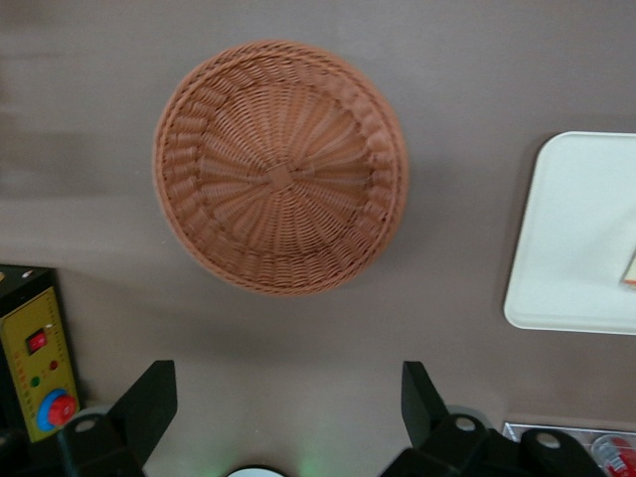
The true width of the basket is 28.8 cm.
